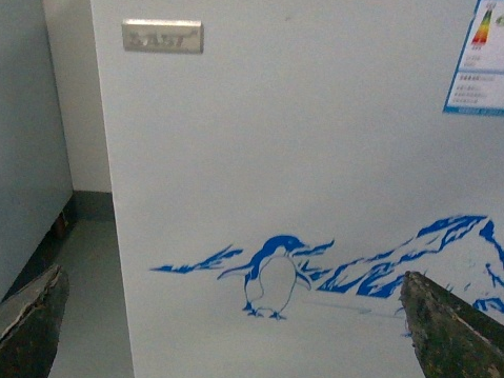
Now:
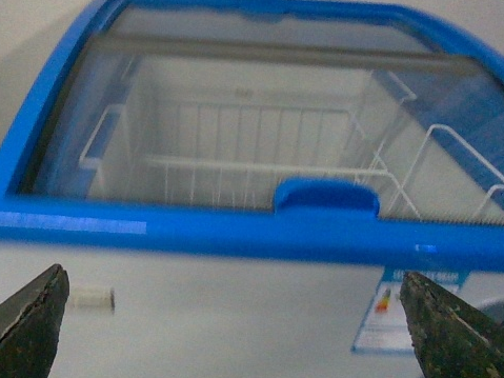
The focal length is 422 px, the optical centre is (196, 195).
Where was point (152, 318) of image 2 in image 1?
[231, 187]
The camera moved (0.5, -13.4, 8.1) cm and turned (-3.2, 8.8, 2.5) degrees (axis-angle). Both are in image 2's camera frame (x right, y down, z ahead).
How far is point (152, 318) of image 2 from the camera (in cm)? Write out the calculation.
Same point in image 1: (231, 187)
Lens distortion: small
With the camera's turn undone = (231, 187) rotated by (3.2, -8.8, -2.5) degrees = (165, 163)
Parallax in y = 163 - 318 = -155 px
Pixels from centre = 163 - 195 = -32 px
Depth = (focal length * move down - pixels from centre * move ahead) / parallax = (422 * (-13.4) - (-32) * 8.1) / (-155) = (-5654.8 - (-259.2)) / (-155) = -5395.6 / (-155) = 34.8 cm
